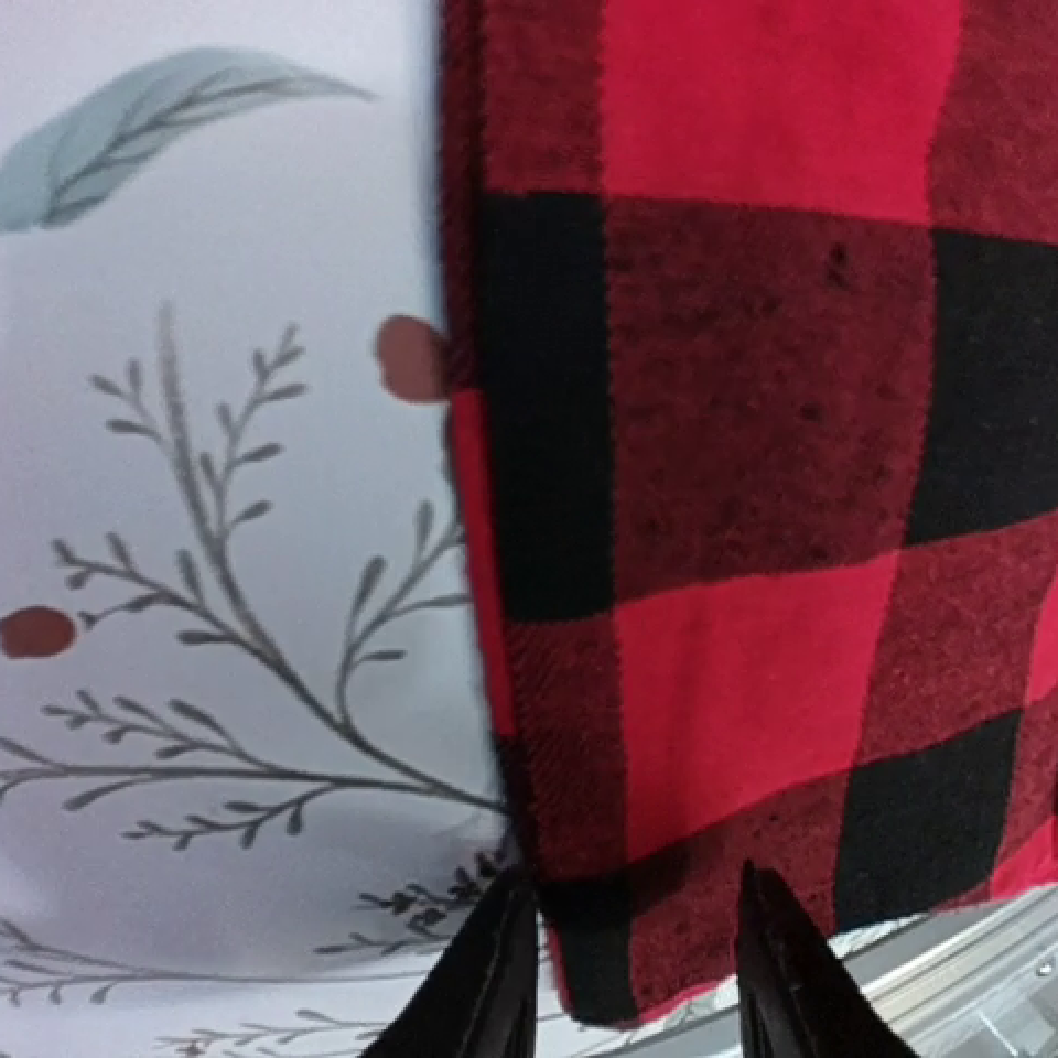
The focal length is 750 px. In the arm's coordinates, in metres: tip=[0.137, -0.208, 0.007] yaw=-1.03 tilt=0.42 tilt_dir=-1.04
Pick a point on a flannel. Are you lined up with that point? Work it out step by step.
Flannel: pixel (898, 362)
Where the gripper would land: (631, 890)
Gap right in the picture ~ 0.033 m
Gap up in the picture ~ 0.069 m
Picture right, in the arm's axes = (cos(yaw), sin(yaw)) = (cos(-1.03), sin(-1.03)) = (0.515, -0.857)
Picture up, in the arm's axes = (-sin(yaw), cos(yaw)) = (0.857, 0.515)
Move = gap right * picture right + gap up * picture up = 0.033 * (0.515, -0.857) + 0.069 * (0.857, 0.515) = (0.076, 0.007) m
Target = tip + move = (0.137, -0.208) + (0.076, 0.007) = (0.213, -0.201) m
Distance to move = sqrt(0.076**2 + 0.007**2) = 0.076 m
Lined up (within 0.02 m)? 0.076 >= 0.02, so no
